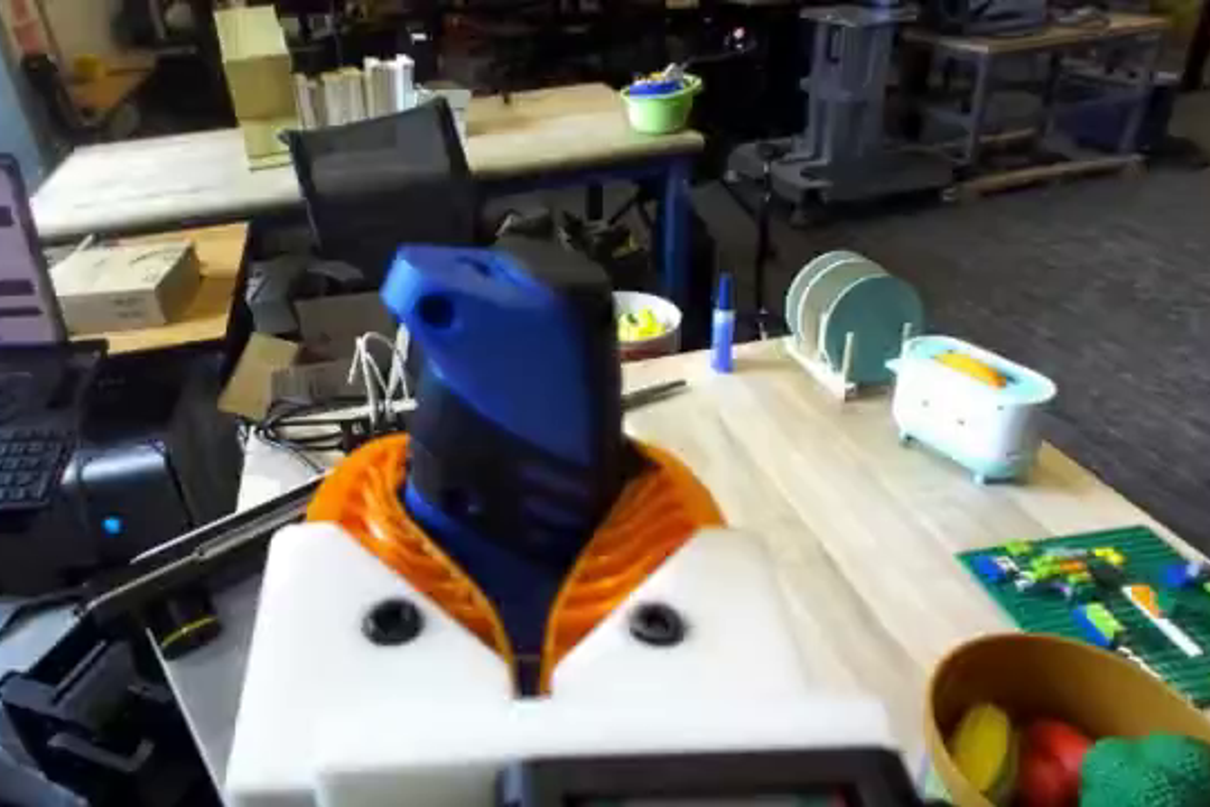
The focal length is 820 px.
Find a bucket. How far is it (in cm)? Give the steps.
Position in the image: (655, 110)
Edge pixels: (628, 114), (691, 100)
Apparent size = sqrt((691 - 628)**2 + (114 - 100)**2) = 65 px
Physical size ~ 16.2 cm
Distance = focal length * physical size / apparent size = 820 * 16.2 / 65 = 204.4 cm
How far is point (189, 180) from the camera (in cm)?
170.7
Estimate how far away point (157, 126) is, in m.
3.735
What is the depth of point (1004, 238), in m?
3.001
